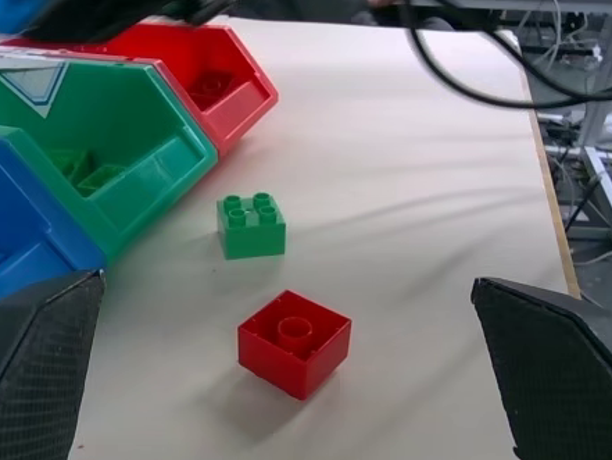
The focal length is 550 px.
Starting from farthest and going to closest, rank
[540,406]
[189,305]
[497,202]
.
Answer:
1. [497,202]
2. [189,305]
3. [540,406]

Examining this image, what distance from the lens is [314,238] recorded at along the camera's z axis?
308mm

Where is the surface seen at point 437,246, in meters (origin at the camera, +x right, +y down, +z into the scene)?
(0.071, 0.009, 0.306)

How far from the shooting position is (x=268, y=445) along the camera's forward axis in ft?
0.625

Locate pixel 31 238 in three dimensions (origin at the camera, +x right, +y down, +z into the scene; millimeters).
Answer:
(-113, 3, 214)

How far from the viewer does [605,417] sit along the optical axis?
0.225ft

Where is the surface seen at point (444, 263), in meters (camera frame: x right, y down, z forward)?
(0.072, 0.018, 0.293)

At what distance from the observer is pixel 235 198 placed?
29.6 cm

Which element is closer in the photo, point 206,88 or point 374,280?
point 374,280

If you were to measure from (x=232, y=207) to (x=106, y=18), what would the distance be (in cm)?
11.1

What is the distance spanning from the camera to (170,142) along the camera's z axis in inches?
11.90

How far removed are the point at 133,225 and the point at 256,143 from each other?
18.8cm

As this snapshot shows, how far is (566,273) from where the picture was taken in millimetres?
290

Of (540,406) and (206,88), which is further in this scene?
(206,88)

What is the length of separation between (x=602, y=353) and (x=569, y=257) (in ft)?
0.827

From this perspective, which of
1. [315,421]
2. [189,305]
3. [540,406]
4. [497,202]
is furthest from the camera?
[497,202]

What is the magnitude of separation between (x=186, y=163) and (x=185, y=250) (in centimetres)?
5.0

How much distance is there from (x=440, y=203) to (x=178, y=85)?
175 millimetres

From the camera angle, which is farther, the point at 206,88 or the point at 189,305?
the point at 206,88

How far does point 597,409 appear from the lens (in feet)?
0.229

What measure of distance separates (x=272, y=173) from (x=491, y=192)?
14.2 cm

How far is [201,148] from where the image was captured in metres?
0.317

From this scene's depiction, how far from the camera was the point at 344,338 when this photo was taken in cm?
21.0
